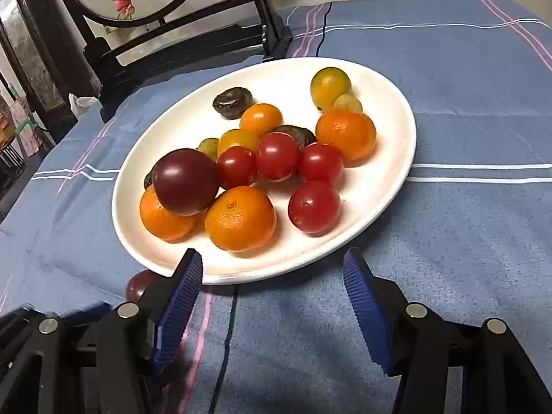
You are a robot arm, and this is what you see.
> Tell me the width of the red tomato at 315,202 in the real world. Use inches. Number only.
1.2
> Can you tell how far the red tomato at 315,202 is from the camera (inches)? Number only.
6.3
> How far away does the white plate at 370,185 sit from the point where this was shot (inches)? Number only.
7.2
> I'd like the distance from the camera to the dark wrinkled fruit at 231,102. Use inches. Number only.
11.2
